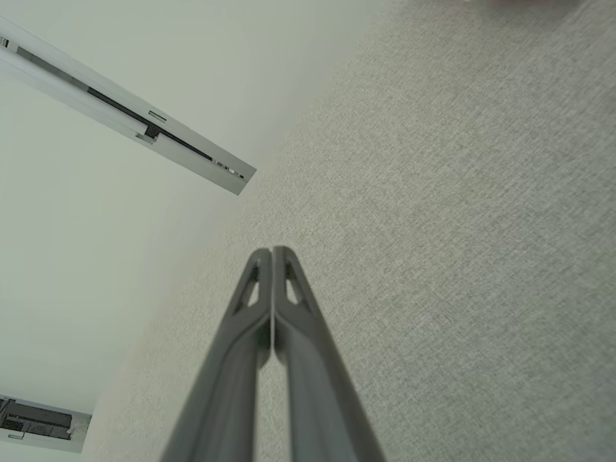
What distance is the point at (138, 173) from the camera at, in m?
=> 0.742m
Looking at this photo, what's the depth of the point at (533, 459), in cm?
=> 14.0cm
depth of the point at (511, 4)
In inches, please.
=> 9.3in
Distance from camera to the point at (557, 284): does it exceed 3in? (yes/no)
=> yes
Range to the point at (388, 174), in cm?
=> 25.2cm
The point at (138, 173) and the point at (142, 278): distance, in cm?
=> 29.7cm
